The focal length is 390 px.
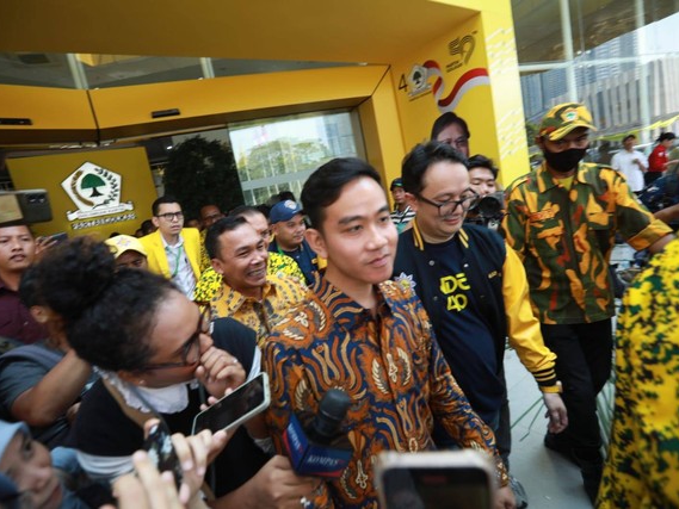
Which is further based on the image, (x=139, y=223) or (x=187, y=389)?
(x=139, y=223)

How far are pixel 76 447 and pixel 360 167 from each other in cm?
113

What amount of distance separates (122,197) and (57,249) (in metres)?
5.69

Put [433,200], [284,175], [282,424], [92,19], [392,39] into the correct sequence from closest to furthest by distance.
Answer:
[282,424] → [433,200] → [92,19] → [392,39] → [284,175]

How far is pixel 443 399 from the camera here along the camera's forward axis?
1.36 m

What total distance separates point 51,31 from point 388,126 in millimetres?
5129

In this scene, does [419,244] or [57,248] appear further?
[419,244]

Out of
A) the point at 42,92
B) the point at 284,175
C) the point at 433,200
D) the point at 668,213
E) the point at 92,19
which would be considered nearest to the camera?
the point at 433,200

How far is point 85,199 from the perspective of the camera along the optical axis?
580 cm

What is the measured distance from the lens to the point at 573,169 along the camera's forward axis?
2143 millimetres

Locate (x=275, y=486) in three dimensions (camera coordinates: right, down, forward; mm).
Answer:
(-144, 518, 871)

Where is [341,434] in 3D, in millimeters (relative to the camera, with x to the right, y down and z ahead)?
(4, 355, 774)

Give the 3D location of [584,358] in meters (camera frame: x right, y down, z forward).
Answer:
(1.30, 0.55, 2.12)

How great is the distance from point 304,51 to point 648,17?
345 inches

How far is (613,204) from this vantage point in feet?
6.78

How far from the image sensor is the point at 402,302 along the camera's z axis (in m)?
1.30

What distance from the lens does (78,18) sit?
3826 millimetres

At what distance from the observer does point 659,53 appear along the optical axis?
31.1 feet

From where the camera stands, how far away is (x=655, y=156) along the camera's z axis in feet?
24.7

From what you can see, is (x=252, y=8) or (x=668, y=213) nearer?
(x=668, y=213)

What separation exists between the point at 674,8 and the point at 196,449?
13196mm

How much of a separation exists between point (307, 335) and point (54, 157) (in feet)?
20.3

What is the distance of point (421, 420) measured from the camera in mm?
1239
